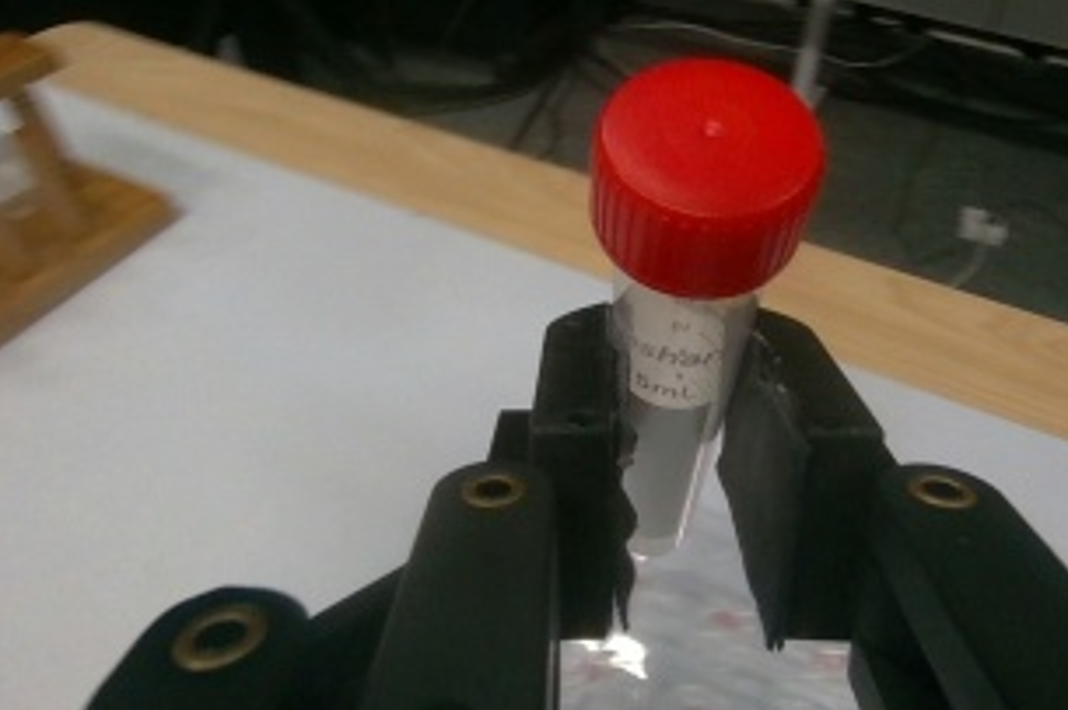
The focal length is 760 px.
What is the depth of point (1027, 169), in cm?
153.2
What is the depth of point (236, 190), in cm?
41.0
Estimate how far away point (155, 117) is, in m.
0.49
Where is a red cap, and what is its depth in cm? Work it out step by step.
Pixel: (709, 148)
Edges: (707, 61), (707, 295)
Size in the image = 295 - 61 = 234 px
Physical size ≈ 1.9 cm
Distance from the camera = focal length × physical size / size in the image = 760 × 1.9 / 234 = 6.2 cm
